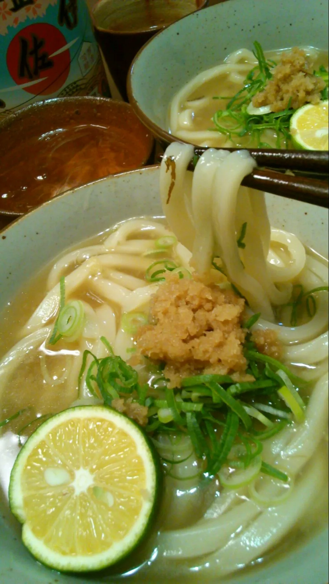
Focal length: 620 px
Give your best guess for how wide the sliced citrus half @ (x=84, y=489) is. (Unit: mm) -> roughly 45 millimetres
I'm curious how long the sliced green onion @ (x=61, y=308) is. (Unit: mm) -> It comes to about 23 millimetres.
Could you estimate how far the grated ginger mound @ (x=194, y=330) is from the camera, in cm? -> 17.6 centimetres or so.
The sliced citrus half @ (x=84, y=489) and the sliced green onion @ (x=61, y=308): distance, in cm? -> The distance is about 7.3 centimetres.
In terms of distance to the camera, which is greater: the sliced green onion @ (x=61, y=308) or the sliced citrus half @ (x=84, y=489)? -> I'd go with the sliced green onion.
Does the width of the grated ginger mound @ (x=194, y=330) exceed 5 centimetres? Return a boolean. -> false
